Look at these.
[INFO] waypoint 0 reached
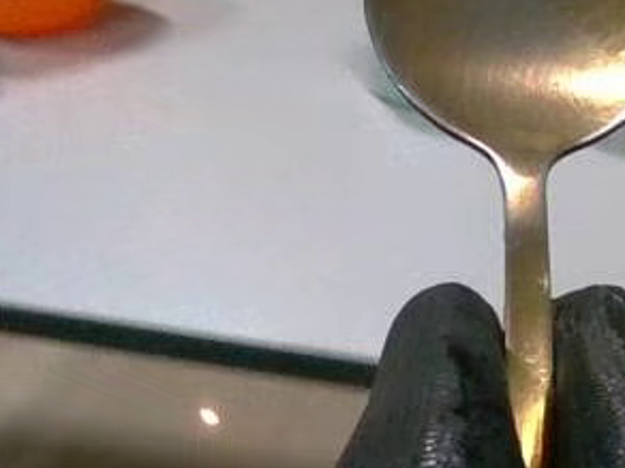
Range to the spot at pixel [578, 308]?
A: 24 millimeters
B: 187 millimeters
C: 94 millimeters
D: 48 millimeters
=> C: 94 millimeters
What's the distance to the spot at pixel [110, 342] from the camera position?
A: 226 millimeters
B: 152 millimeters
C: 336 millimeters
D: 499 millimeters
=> C: 336 millimeters
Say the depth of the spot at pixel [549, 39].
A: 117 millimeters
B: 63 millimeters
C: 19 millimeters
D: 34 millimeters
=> A: 117 millimeters
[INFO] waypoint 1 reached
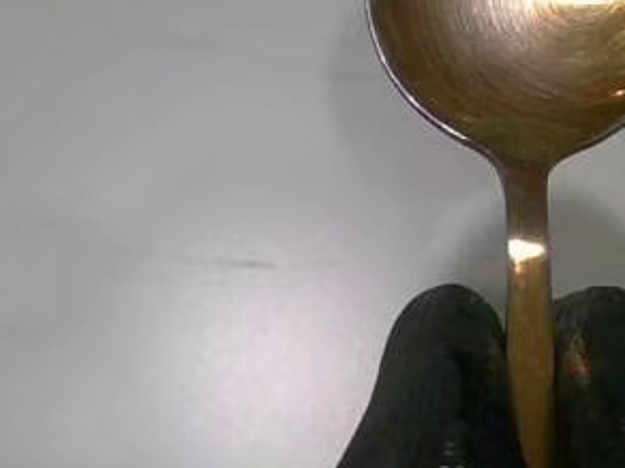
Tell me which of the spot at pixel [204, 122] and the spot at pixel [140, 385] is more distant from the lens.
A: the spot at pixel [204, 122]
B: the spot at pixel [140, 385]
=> A: the spot at pixel [204, 122]
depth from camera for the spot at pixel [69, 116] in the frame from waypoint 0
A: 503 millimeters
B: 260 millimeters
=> A: 503 millimeters
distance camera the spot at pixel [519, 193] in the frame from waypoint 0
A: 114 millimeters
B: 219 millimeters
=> A: 114 millimeters
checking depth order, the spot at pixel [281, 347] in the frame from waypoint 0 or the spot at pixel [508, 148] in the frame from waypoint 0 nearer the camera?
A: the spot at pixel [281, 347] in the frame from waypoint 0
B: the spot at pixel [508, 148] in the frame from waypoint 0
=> B: the spot at pixel [508, 148] in the frame from waypoint 0
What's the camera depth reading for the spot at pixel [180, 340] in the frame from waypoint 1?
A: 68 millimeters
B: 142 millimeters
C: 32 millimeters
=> B: 142 millimeters
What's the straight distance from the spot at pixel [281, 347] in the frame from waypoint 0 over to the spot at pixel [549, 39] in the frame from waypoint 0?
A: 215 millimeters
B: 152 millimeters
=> A: 215 millimeters
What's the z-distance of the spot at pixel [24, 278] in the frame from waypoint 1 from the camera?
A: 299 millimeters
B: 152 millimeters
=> B: 152 millimeters
